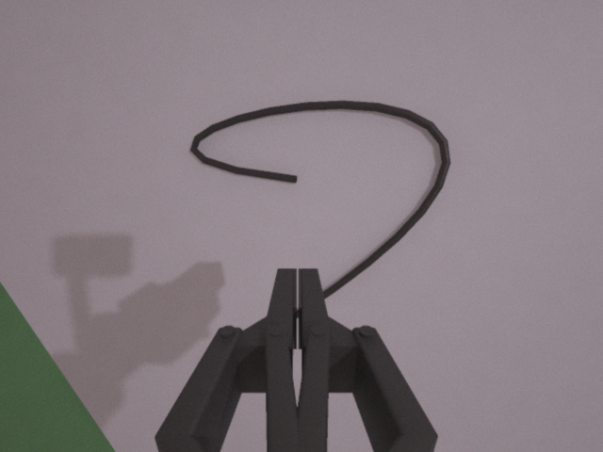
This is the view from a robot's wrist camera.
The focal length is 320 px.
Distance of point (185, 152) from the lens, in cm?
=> From where the picture was taken, point (185, 152) is about 26.1 cm away.
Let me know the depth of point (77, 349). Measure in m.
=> From the lens, point (77, 349) is about 0.330 m away.
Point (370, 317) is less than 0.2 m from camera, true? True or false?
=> False
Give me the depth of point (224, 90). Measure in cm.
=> In camera coordinates, point (224, 90) has a depth of 24.4 cm.
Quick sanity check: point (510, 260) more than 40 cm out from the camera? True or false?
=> False
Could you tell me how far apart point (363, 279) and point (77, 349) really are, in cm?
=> The Euclidean distance from point (363, 279) to point (77, 349) measures 30.4 cm.
